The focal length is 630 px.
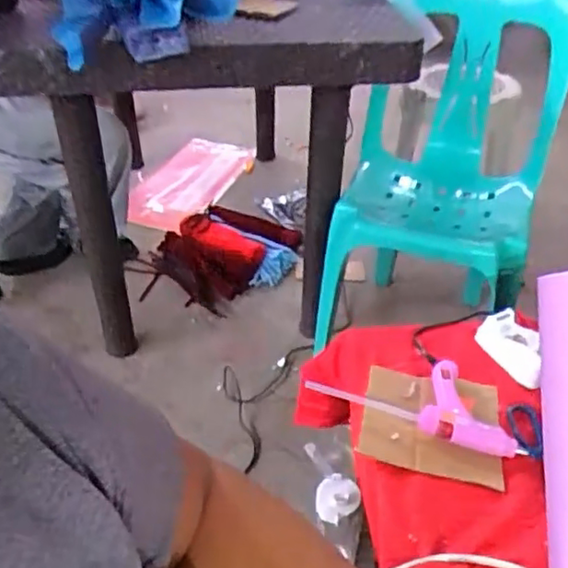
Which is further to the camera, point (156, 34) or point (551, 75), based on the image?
point (551, 75)

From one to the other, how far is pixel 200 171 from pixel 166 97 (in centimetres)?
47.3

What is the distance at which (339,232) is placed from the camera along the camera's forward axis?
1.263 m

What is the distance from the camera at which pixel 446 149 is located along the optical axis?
139.0cm

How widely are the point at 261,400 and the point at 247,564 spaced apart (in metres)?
0.994

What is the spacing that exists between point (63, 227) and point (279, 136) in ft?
2.808

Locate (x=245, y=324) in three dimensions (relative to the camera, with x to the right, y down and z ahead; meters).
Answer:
(-0.098, 0.104, 1.618)

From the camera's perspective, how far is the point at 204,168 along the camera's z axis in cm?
238.2

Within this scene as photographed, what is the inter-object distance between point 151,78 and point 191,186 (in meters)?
1.305

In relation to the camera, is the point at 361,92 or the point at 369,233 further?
the point at 361,92

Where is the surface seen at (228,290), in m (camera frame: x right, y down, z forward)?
(-0.151, 0.018, 1.742)

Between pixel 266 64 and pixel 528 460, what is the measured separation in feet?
2.346

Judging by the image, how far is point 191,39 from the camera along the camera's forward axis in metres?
1.058

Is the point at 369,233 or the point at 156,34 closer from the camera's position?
the point at 156,34

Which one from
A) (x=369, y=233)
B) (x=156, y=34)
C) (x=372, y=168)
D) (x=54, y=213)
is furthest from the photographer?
(x=54, y=213)

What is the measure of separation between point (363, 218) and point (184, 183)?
49.91 inches

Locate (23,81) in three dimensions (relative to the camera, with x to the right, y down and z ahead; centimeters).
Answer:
(-43.1, -33.5, 106.9)

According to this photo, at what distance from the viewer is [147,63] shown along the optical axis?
100.6cm

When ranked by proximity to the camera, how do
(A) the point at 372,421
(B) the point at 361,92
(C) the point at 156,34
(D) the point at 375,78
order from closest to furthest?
(A) the point at 372,421, (C) the point at 156,34, (D) the point at 375,78, (B) the point at 361,92

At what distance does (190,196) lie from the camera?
7.535 feet

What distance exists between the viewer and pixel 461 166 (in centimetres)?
143.6

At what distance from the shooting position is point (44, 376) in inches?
10.36

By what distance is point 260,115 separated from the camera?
2.278 metres
